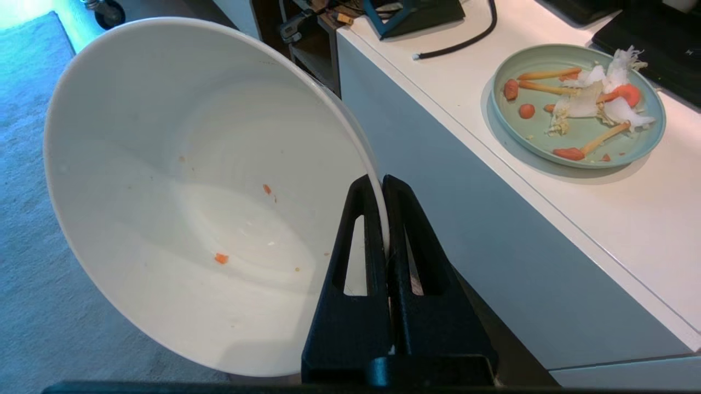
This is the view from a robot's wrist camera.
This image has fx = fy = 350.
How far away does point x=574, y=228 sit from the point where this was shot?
374 mm.
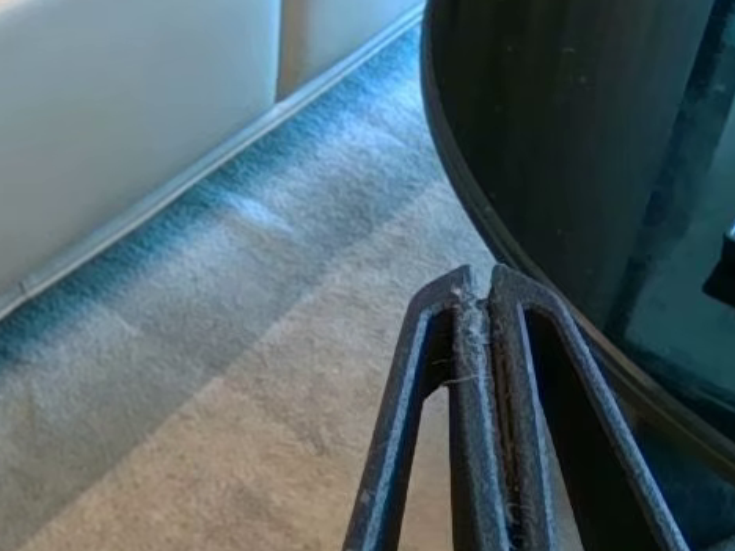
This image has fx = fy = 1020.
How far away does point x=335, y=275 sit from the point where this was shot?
1192 mm.
